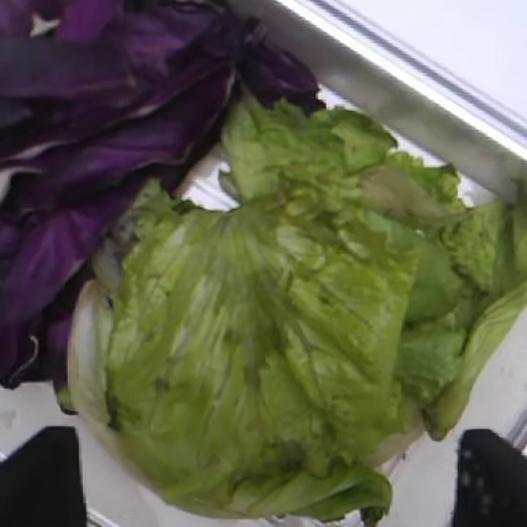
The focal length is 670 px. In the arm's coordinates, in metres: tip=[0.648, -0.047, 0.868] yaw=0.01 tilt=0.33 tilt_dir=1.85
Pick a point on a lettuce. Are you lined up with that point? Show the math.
Lettuce: at (281, 343)
Going straight down, the gripper lands at: (289, 402)
Offset right in the image: about -0.002 m
Offset up in the image: about 0.016 m
Image right, in the arm's axes = (cos(yaw), sin(yaw)) = (cos(0.01), sin(0.01)) = (1.000, 0.010)
Image up, in the arm's axes = (-sin(yaw), cos(yaw)) = (-0.010, 1.000)
Move = offset right * image right + offset up * image up = -0.002 * (1.000, 0.010) + 0.016 * (-0.010, 1.000) = (-0.002, 0.016) m
Goal = tip + move = (0.648, -0.047) + (-0.002, 0.016) = (0.646, -0.031) m
Distance to move = sqrt((-0.002)^2 + 0.016^2) = 0.016 m
Lined up (within 0.02 m)? 0.016 < 0.02, so yes
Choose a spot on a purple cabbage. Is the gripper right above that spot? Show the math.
Purple cabbage: at (33, 148)
Going straight down, the gripper lands at: (289, 402)
Offset right in the image: about -0.066 m
Offset up in the image: about 0.067 m
Image right, in the arm's axes = (cos(yaw), sin(yaw)) = (cos(0.01), sin(0.01)) = (1.000, 0.010)
Image up, in the arm's axes = (-sin(yaw), cos(yaw)) = (-0.010, 1.000)
Move = offset right * image right + offset up * image up = -0.066 * (1.000, 0.010) + 0.067 * (-0.010, 1.000) = (-0.067, 0.066) m
Goal = tip + move = (0.648, -0.047) + (-0.067, 0.066) = (0.581, 0.019) m
Distance to move = sqrt((-0.067)^2 + 0.066^2) = 0.094 m
Lined up (within 0.02 m)? 0.094 >= 0.02, so no
